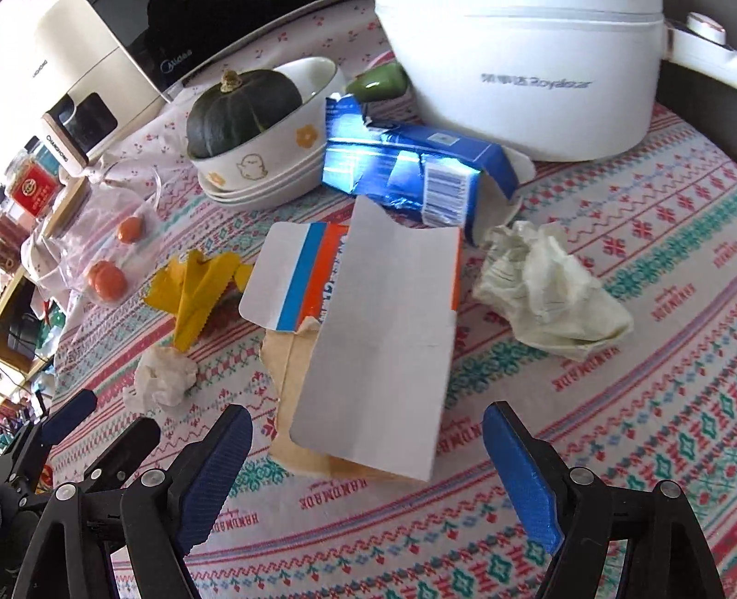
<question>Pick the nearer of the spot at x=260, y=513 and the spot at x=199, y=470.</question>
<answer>The spot at x=199, y=470 is closer to the camera.</answer>
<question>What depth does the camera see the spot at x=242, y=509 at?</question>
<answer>Approximately 162 millimeters.</answer>
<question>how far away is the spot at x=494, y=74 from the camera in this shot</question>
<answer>Somewhere near 146 millimeters.</answer>
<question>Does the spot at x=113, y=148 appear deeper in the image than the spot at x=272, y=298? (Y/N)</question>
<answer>Y</answer>
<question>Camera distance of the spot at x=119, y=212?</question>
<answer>Looks like 320 millimeters.</answer>
